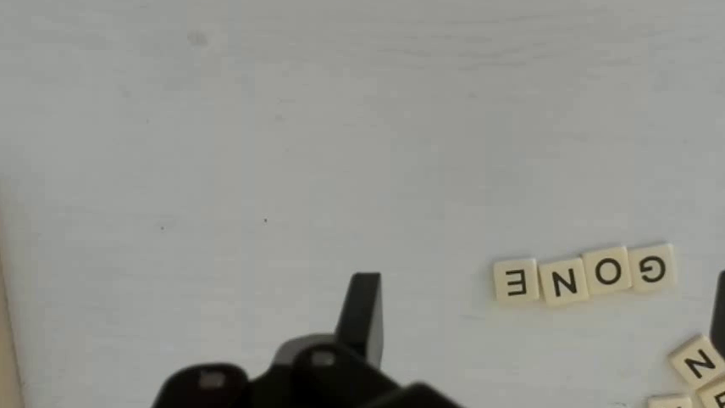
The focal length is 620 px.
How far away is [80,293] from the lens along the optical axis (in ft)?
0.973

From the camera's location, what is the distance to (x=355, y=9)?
252mm

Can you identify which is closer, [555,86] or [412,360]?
[555,86]

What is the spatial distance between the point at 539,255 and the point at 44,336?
0.229m

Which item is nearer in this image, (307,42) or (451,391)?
(307,42)

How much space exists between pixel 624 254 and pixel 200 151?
18.5cm

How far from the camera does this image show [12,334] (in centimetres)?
30.7

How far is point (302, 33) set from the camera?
25.7cm

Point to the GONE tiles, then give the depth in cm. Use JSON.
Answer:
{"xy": [599, 272], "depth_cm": 25.5}

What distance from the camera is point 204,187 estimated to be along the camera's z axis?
0.277 metres

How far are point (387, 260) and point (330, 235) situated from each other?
27 millimetres

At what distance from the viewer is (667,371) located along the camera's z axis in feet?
0.853

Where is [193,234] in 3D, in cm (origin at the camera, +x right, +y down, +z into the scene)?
(-7.3, 1.3, 28.2)

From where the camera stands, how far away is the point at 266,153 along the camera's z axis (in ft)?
0.883

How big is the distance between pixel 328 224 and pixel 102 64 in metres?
0.113

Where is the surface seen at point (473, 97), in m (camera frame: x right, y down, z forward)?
(0.046, -0.043, 0.251)

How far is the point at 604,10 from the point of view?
0.236 meters

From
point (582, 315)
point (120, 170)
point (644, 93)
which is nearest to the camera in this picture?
point (644, 93)
